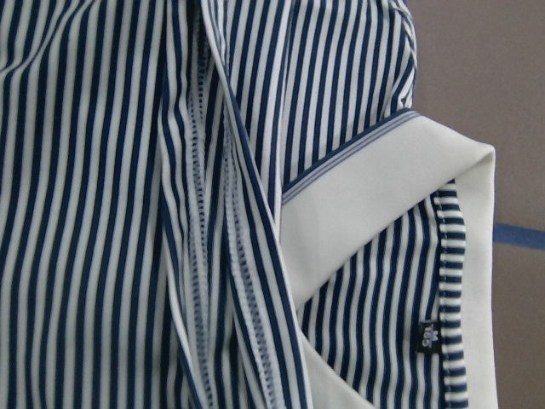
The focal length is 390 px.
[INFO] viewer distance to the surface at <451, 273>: 17.8 centimeters.
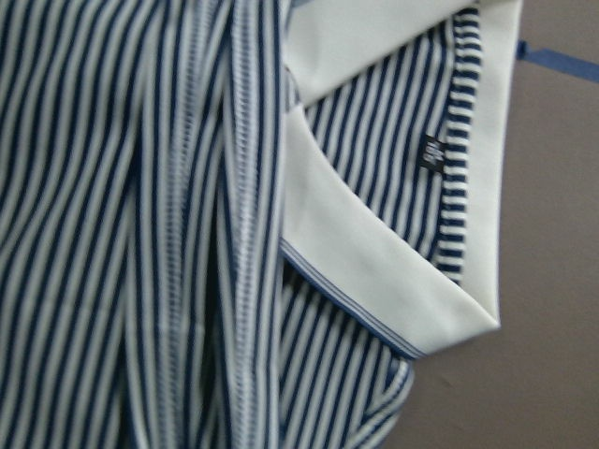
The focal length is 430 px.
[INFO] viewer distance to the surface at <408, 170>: 19.6 centimeters.
